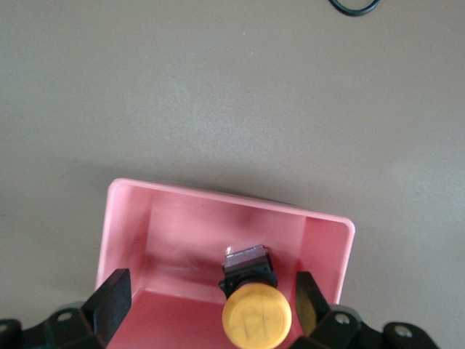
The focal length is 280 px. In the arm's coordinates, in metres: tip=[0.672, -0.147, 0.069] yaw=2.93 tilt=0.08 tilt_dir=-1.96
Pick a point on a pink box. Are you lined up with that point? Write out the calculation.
Pink box: pixel (170, 233)
Spot straight below the gripper: (219, 244)
Error right in the picture ≈ -0.040 m
Error up in the picture ≈ 0.011 m
Picture right, in the arm's axes = (cos(yaw), sin(yaw)) = (cos(2.93), sin(2.93)) = (-0.978, 0.210)
Picture up, in the arm's axes = (-sin(yaw), cos(yaw)) = (-0.210, -0.978)
Move = error right · picture right + error up · picture up = -0.040 · (-0.978, 0.210) + 0.011 · (-0.210, -0.978) = (0.037, -0.019) m
Goal = tip + move = (0.672, -0.147) + (0.037, -0.019) = (0.709, -0.166) m
Distance to move = √(0.037² + (-0.019)²) = 0.042 m
Lined up (within 0.02 m)? 0.042 ≥ 0.02, so no
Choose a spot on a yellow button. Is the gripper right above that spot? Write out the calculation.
Yellow button: pixel (257, 316)
Spot straight below the gripper: (219, 244)
Error right in the picture ≈ 0.023 m
Error up in the picture ≈ -0.018 m
Picture right, in the arm's axes = (cos(yaw), sin(yaw)) = (cos(2.93), sin(2.93)) = (-0.978, 0.210)
Picture up, in the arm's axes = (-sin(yaw), cos(yaw)) = (-0.210, -0.978)
Move = error right · picture right + error up · picture up = 0.023 · (-0.978, 0.210) + (-0.018) · (-0.210, -0.978) = (-0.019, 0.022) m
Goal = tip + move = (0.672, -0.147) + (-0.019, 0.022) = (0.653, -0.125) m
Distance to move = √((-0.019)² + 0.022²) = 0.029 m
Lined up (within 0.02 m)? 0.029 ≥ 0.02, so no
